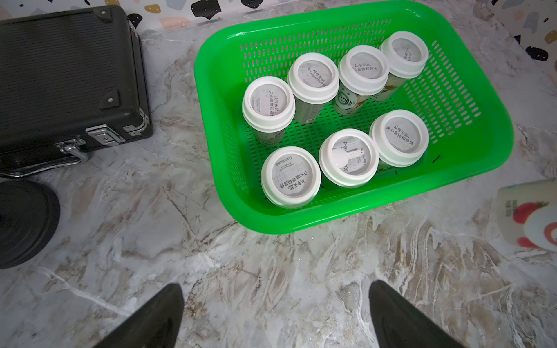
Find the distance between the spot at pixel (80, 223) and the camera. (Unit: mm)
approximately 275 millimeters
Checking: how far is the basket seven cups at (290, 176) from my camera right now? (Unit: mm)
approximately 233 millimeters
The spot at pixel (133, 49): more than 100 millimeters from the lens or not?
yes
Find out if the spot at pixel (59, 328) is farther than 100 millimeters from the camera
yes
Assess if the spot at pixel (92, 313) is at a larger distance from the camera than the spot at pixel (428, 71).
no
